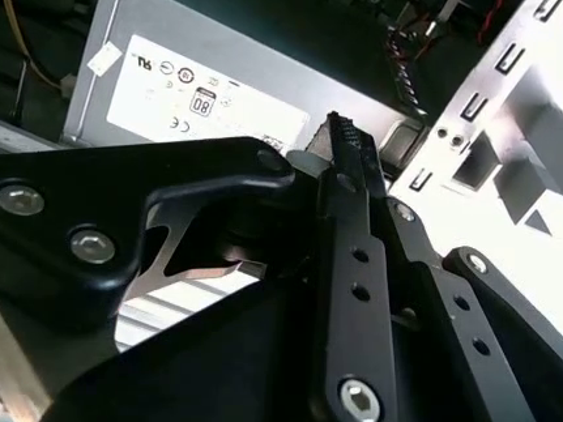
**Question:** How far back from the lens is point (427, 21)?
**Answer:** I'd estimate 27.9 centimetres.

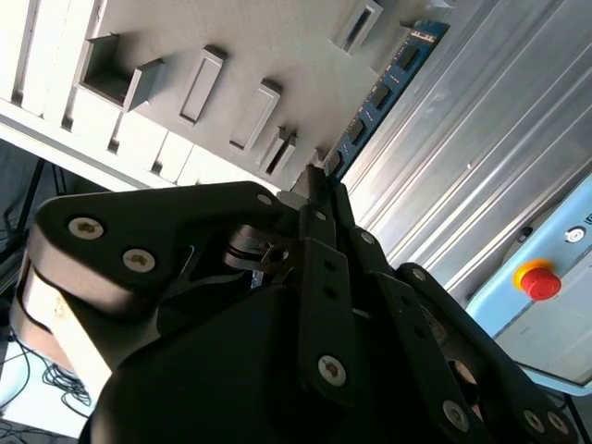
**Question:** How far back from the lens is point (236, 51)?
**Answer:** I'd estimate 26.6 centimetres.

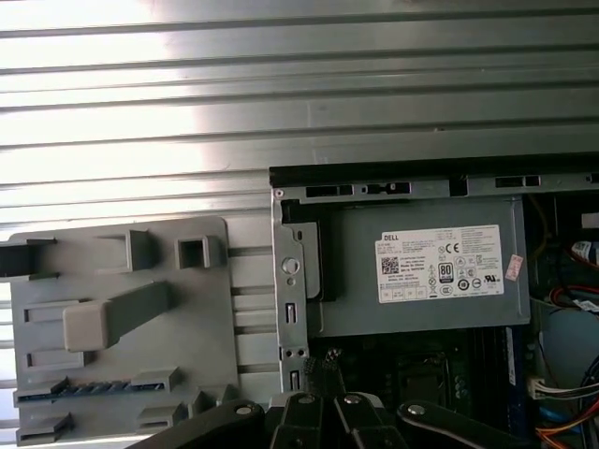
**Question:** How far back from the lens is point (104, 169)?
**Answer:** I'd estimate 37.9 centimetres.

